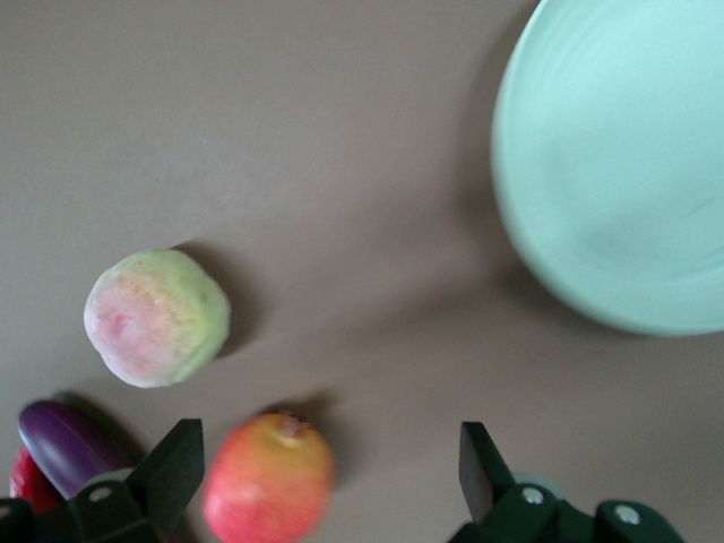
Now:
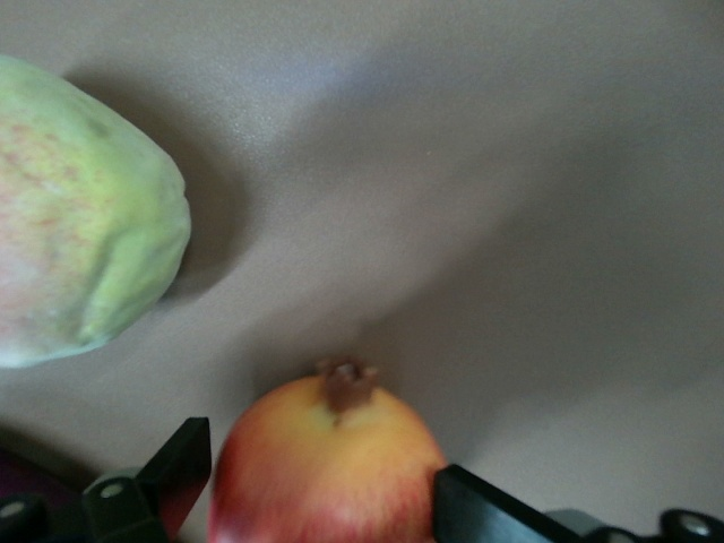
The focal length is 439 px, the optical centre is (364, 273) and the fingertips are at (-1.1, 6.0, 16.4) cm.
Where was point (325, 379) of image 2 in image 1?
[283, 418]
